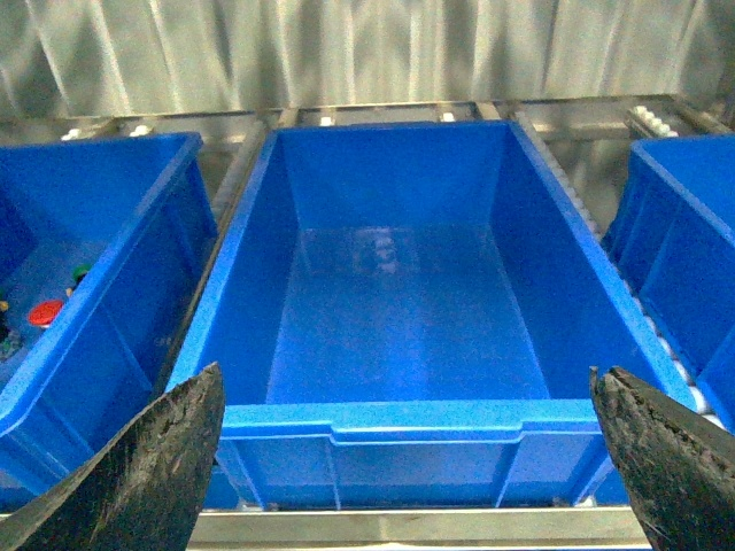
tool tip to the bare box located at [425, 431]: 8.3in
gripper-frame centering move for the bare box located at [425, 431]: right 1.1in; down 6.4in
